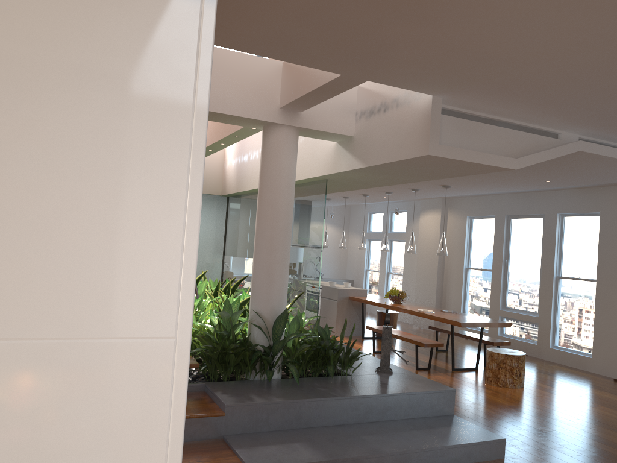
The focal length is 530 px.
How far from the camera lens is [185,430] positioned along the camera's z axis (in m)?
3.68

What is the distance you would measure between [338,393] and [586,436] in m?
2.40

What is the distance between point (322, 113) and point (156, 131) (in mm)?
3859

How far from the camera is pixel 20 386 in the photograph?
3.17ft

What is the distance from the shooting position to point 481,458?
4045 millimetres

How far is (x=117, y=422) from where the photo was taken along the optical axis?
1038mm

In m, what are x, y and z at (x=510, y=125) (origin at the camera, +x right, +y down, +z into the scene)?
(1.70, -0.89, 4.51)

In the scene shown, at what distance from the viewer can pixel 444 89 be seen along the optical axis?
12.4 ft

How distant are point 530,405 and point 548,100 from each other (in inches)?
135

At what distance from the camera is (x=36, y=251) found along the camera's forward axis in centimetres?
98

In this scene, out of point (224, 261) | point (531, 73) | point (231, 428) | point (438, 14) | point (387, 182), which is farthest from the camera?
point (224, 261)

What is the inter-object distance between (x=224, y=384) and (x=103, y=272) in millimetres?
3495

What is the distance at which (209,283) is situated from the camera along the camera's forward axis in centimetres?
781

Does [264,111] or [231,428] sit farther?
[264,111]

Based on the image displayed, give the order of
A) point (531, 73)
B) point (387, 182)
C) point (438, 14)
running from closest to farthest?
point (438, 14), point (531, 73), point (387, 182)

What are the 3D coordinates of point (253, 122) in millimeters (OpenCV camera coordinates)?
(-476, -950, 4666)

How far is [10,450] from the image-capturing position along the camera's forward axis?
0.96m

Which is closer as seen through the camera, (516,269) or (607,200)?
(607,200)

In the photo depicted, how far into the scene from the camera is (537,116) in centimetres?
431

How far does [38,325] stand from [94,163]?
318 mm

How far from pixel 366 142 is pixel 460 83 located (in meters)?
1.26

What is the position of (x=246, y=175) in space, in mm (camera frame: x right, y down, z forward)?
(-889, -811, 7691)

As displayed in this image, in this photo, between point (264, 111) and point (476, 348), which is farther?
point (476, 348)
